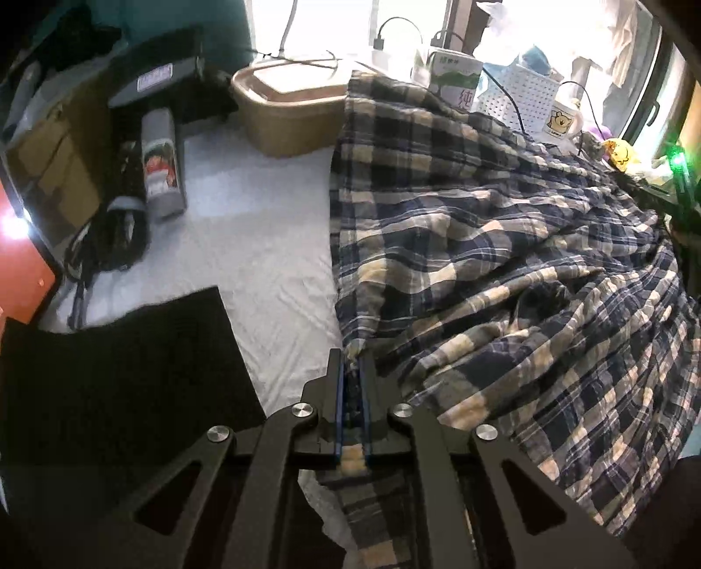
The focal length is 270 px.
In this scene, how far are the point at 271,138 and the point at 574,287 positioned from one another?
26.7cm

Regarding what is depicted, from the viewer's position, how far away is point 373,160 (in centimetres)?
17.2

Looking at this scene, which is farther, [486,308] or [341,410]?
[486,308]

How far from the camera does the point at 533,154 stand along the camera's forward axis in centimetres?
21.5

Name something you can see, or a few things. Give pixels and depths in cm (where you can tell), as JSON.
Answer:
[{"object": "white table cover", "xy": [263, 244], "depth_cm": 18.2}, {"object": "black mat", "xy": [118, 371]}, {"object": "tan tub", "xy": [288, 114], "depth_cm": 17.1}, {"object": "grey can", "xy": [160, 166], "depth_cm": 14.1}]

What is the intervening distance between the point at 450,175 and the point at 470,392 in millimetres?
156

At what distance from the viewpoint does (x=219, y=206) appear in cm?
19.9

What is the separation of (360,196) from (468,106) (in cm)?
16.7

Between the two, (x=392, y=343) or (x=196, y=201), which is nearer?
(x=392, y=343)

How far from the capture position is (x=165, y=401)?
116 millimetres

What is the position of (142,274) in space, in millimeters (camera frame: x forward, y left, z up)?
(163, 158, 12)

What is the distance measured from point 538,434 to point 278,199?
24.2 cm

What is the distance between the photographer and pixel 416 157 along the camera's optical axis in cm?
17.5

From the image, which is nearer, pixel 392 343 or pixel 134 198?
pixel 392 343

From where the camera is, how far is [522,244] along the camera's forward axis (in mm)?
151

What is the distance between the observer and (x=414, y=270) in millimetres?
141

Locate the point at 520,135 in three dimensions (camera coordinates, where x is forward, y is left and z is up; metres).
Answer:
(0.206, -0.181, 0.162)

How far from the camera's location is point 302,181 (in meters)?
0.22
